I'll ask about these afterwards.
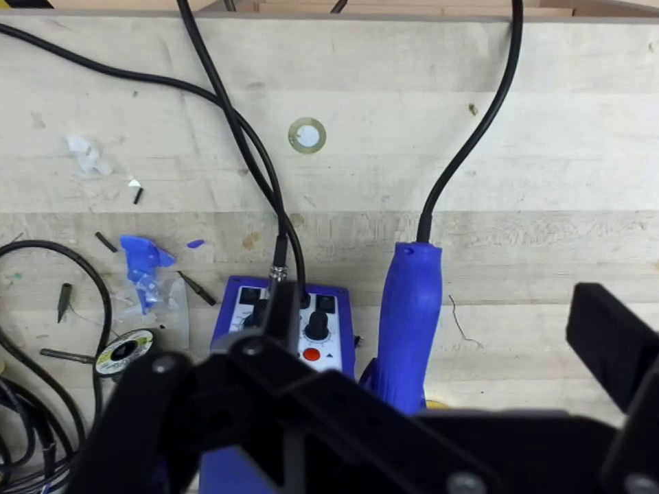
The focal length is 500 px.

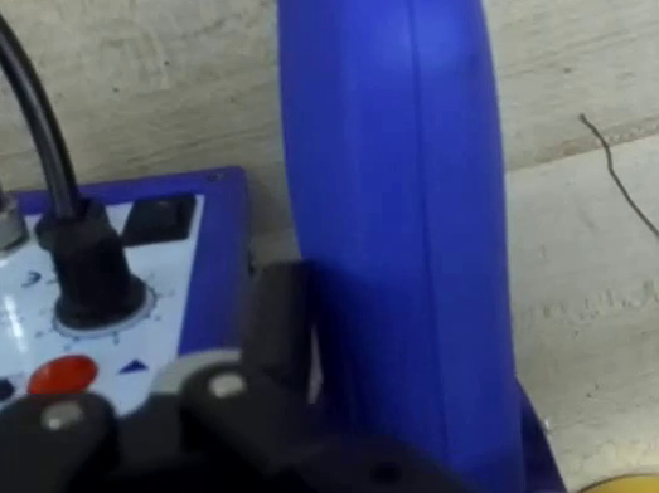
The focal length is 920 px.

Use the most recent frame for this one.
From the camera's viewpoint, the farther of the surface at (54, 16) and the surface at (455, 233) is the surface at (54, 16).
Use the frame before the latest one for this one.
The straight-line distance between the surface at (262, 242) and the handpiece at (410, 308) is 5 inches.
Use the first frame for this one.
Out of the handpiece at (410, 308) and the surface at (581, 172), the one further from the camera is the surface at (581, 172).
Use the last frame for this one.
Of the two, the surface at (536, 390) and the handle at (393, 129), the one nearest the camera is the handle at (393, 129).
